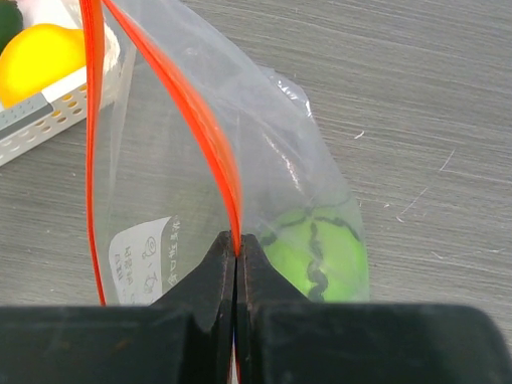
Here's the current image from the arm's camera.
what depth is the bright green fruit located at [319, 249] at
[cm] 35.2 cm
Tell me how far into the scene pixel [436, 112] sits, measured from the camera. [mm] 406 mm
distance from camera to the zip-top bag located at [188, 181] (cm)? 33.8 cm
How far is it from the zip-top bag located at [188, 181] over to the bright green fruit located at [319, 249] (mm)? 130 mm
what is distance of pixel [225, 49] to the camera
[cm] 37.4 cm
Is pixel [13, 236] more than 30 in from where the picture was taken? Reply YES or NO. NO
